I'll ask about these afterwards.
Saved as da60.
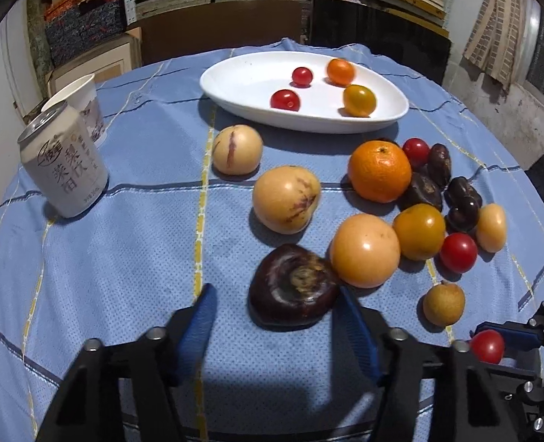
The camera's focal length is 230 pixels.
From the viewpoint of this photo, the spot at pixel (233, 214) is 15.4 centimetres away.
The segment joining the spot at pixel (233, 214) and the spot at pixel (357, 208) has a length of 8.9 centimetres.
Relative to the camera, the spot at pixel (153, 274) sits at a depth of 12.7 centimetres.
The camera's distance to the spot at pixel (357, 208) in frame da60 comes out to 16.1 centimetres.
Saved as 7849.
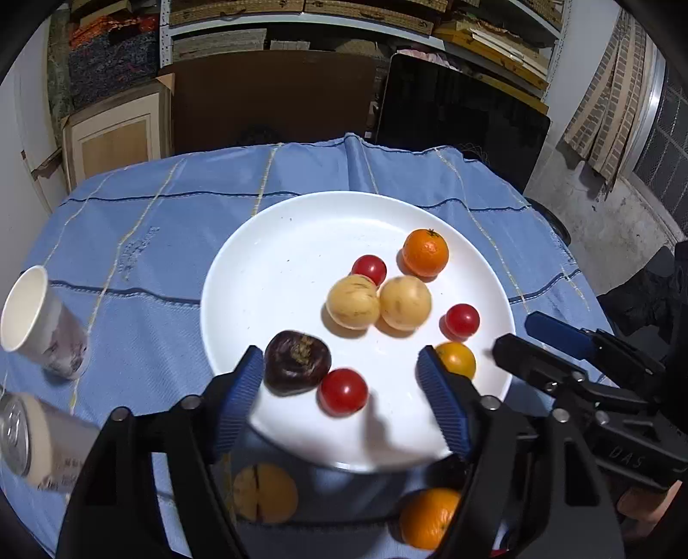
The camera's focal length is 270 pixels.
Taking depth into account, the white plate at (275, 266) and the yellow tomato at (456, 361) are 16.7 centimetres apart.
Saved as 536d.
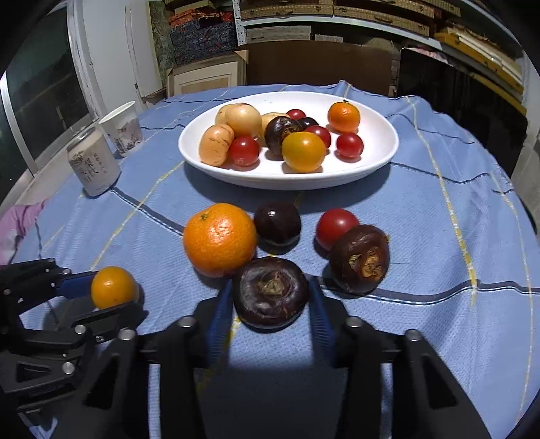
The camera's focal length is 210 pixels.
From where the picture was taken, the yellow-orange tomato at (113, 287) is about 10.0 centimetres away.
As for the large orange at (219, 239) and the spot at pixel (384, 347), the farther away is the large orange at (219, 239).
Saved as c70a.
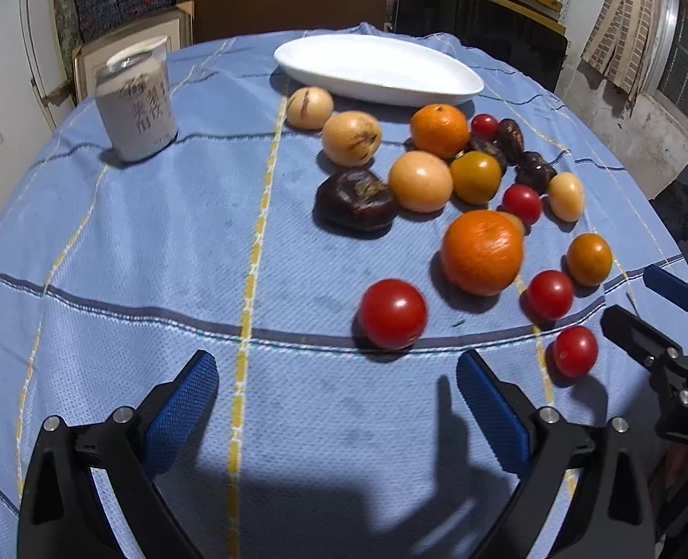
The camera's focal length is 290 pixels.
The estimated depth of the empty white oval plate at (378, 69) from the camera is 31.5 centimetres.
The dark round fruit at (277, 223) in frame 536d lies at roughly 13.2 centimetres from the camera.
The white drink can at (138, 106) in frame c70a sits 15.3 centimetres from the camera.
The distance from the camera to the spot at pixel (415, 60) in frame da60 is 95.3 centimetres.
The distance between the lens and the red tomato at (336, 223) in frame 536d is 12.5 centimetres.
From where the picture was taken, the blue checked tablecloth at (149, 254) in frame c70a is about 14.6 centimetres away.
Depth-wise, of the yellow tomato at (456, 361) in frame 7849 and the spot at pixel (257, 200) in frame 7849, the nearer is the yellow tomato at (456, 361) in frame 7849.
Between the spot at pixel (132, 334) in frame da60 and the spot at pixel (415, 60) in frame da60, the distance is 165.9 centimetres.
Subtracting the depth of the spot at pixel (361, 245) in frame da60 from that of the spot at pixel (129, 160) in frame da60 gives 7.6 centimetres.
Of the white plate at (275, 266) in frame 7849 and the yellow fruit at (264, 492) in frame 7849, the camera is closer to the yellow fruit.
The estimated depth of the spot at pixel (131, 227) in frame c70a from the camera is 15.5 centimetres.
